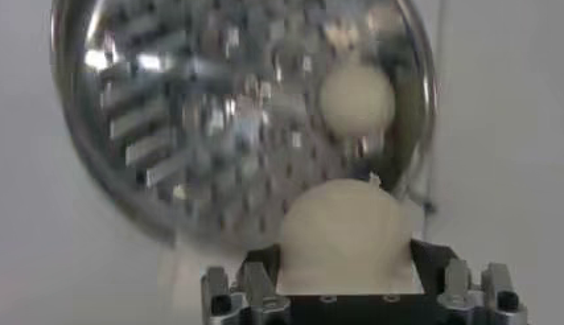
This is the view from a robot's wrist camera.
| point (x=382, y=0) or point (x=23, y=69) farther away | point (x=23, y=69) |
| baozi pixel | (x=357, y=98) |
